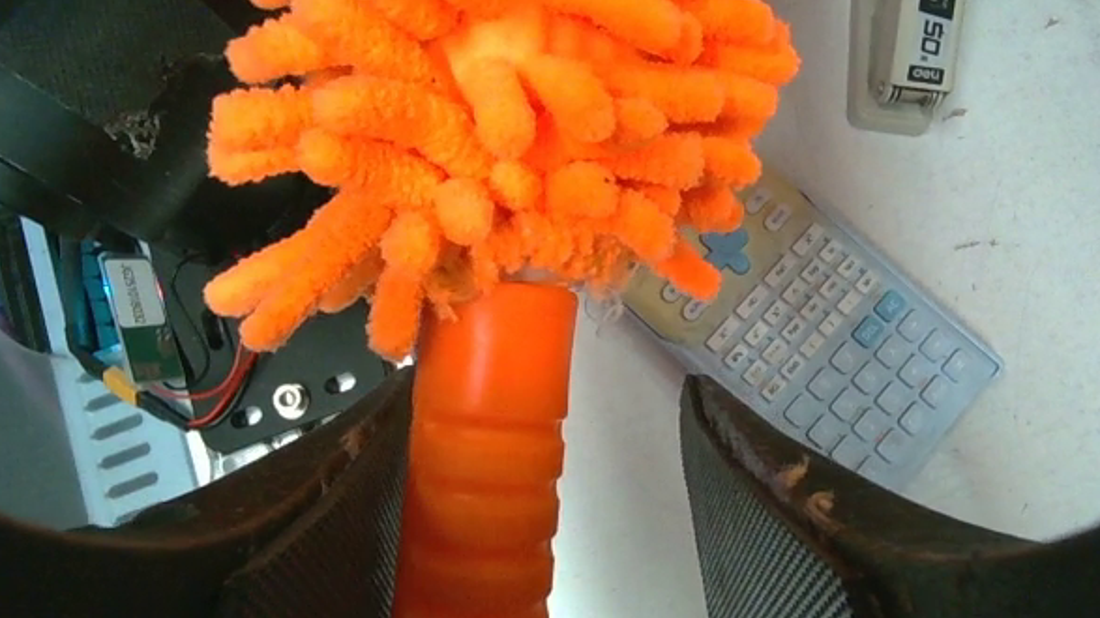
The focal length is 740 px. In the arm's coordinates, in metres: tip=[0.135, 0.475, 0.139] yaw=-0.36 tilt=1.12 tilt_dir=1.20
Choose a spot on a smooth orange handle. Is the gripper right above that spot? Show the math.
Smooth orange handle: pixel (495, 366)
Spot straight below the gripper: (557, 386)
Gap right in the picture ≈ -0.010 m
Gap up in the picture ≈ -0.003 m
Picture right, in the arm's axes = (cos(yaw), sin(yaw)) = (cos(-0.36), sin(-0.36)) = (0.936, -0.352)
Picture up, in the arm's axes = (-sin(yaw), cos(yaw)) = (0.352, 0.936)
Move = gap right * picture right + gap up * picture up = -0.010 * (0.936, -0.352) + (-0.003) * (0.352, 0.936) = (-0.010, 0.001) m
New position = tip + move = (0.135, 0.475) + (-0.010, 0.001) = (0.125, 0.476) m
Distance to move = sqrt((-0.010)^2 + 0.001^2) = 0.010 m
Lined up (within 0.02 m)? 0.010 < 0.02, so yes
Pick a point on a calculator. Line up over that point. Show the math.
Calculator: pixel (836, 349)
Spot straight below the gripper: (557, 386)
Gap right in the picture ≈ 0.101 m
Gap up in the picture ≈ 0.029 m
Picture right, in the arm's axes = (cos(yaw), sin(yaw)) = (cos(-0.36), sin(-0.36)) = (0.936, -0.352)
Picture up, in the arm's axes = (-sin(yaw), cos(yaw)) = (0.352, 0.936)
Move = gap right * picture right + gap up * picture up = 0.101 * (0.936, -0.352) + 0.029 * (0.352, 0.936) = (0.105, -0.008) m
New position = tip + move = (0.135, 0.475) + (0.105, -0.008) = (0.240, 0.467) m
Distance to move = sqrt(0.105^2 + (-0.008)^2) = 0.105 m
Already lined up (within 0.02 m)? 0.105 >= 0.02, so no
